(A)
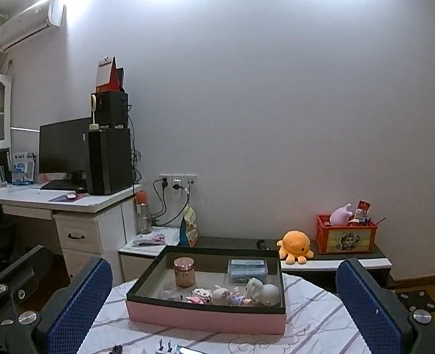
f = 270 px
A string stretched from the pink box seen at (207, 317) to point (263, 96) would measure 4.2 feet.
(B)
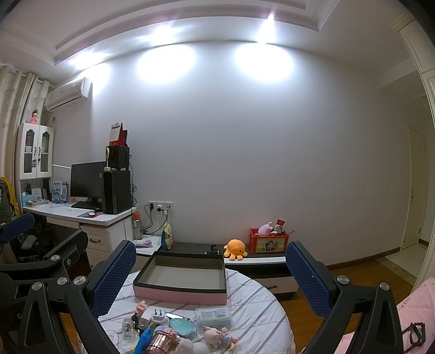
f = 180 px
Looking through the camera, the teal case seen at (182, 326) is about 0.9 feet away.
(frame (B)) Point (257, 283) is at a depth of 1.7 feet.
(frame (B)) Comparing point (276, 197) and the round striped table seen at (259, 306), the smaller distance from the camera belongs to the round striped table seen at (259, 306).
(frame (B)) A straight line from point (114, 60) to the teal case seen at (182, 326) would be 8.3 feet long.
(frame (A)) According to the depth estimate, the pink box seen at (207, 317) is 1.3 feet from the camera.
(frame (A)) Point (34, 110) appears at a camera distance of 5.9 feet.
